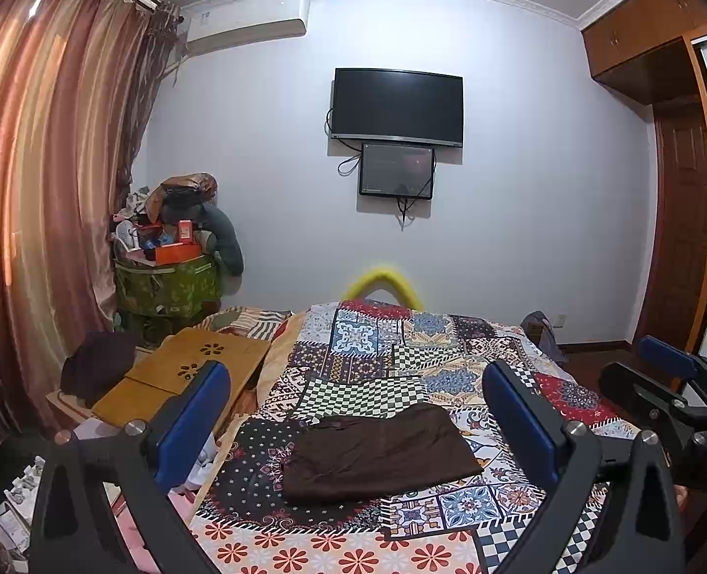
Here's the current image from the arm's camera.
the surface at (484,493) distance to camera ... 0.29m
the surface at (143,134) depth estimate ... 1.54m
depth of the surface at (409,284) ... 1.76m
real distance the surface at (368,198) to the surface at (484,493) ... 1.55m
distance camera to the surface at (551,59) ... 1.27m
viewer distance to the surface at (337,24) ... 1.35m
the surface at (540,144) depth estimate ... 1.46m
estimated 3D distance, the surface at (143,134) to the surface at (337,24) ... 1.49m
